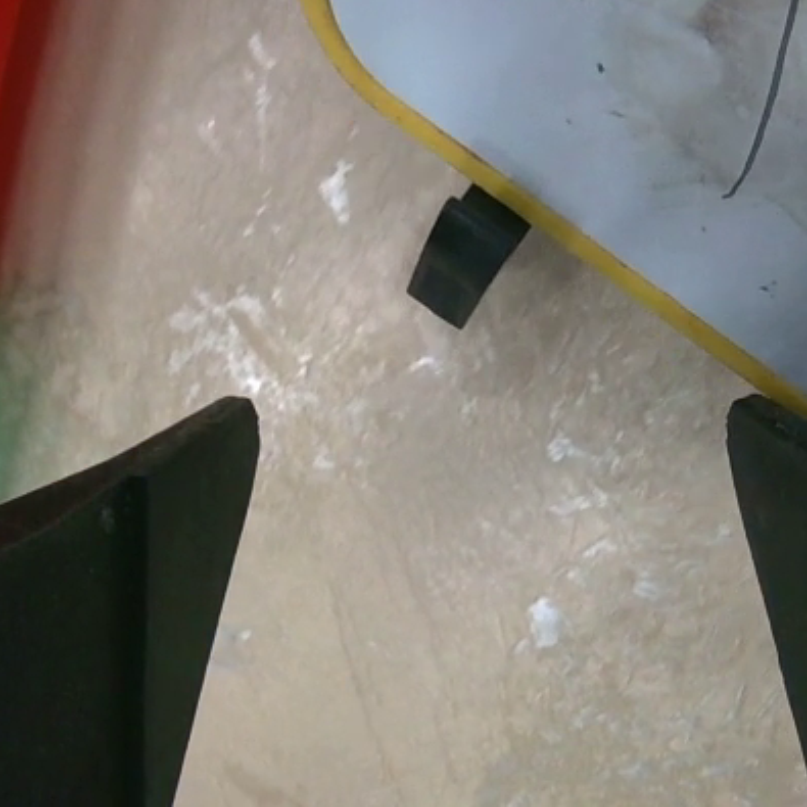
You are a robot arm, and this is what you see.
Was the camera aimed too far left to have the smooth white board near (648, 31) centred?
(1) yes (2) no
1

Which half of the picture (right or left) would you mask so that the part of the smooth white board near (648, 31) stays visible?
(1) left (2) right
1

